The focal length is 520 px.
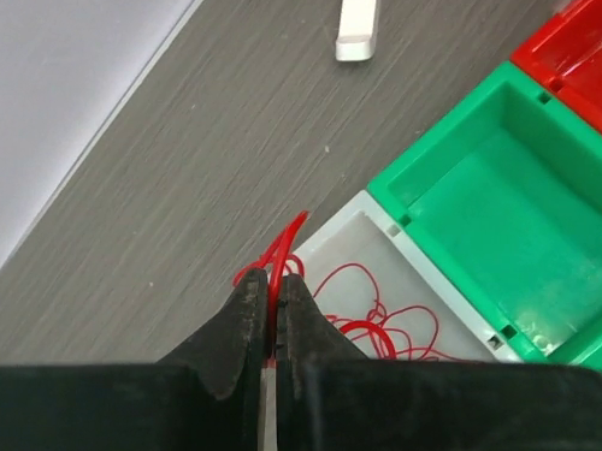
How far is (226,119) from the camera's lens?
483 mm

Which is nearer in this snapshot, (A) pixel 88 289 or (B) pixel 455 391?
(B) pixel 455 391

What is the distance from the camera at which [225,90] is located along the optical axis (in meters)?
0.49

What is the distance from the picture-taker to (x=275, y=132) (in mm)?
464

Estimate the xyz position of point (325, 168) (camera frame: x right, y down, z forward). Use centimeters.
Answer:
(2.0, -4.8, 44.3)

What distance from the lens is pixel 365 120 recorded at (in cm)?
43.9

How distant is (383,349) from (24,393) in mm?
374

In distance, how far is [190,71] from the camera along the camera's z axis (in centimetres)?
50.8

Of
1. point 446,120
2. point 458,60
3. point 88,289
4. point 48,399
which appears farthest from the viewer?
point 88,289

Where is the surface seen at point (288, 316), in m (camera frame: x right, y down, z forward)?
(-0.003, 0.018, 0.105)

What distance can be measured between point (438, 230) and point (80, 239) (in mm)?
347

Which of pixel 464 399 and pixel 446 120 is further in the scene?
pixel 446 120

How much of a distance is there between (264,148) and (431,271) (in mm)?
205

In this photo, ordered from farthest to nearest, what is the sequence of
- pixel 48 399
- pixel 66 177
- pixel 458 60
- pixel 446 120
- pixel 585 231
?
pixel 66 177, pixel 458 60, pixel 585 231, pixel 446 120, pixel 48 399

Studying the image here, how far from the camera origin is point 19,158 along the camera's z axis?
0.50m

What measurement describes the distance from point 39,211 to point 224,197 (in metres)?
0.22

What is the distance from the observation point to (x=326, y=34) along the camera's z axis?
466 millimetres

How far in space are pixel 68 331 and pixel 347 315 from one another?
282 millimetres

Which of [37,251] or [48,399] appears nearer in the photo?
[48,399]

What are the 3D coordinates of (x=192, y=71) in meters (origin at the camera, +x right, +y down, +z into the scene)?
(-0.108, -0.152, 0.507)

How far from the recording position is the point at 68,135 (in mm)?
523

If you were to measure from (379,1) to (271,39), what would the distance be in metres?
0.10

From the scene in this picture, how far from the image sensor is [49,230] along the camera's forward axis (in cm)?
53.0
